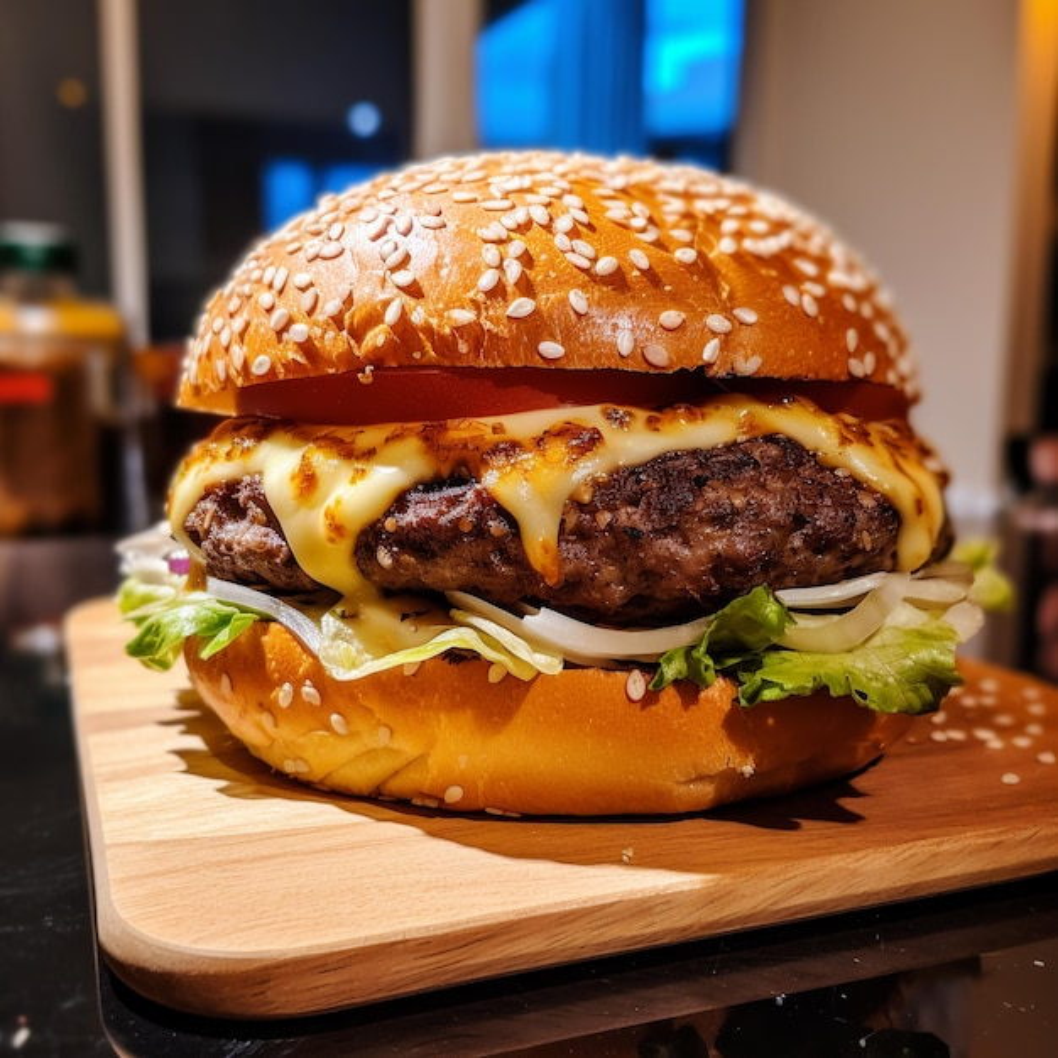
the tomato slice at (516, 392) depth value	24.7 cm
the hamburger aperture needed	11.4 cm
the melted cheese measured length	11.0 cm
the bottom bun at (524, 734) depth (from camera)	24.3 cm
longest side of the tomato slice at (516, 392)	9.8 cm
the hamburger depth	24.0 cm
